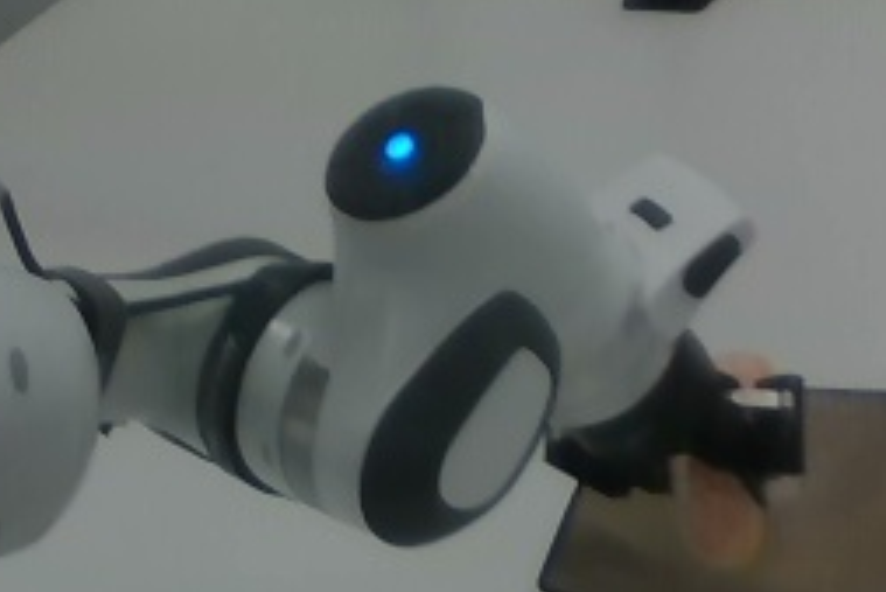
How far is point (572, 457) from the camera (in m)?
1.061
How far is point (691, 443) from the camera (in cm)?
100.9
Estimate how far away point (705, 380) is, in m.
0.981
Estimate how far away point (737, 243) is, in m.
0.931
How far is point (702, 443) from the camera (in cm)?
101.4
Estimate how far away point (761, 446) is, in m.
1.046
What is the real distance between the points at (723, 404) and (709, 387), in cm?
1.6
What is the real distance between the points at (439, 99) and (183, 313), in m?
0.141
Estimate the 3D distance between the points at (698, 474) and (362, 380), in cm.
32.6
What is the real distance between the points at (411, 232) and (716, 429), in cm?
25.7
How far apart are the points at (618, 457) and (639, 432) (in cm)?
2.5
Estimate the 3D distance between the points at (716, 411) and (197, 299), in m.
0.263
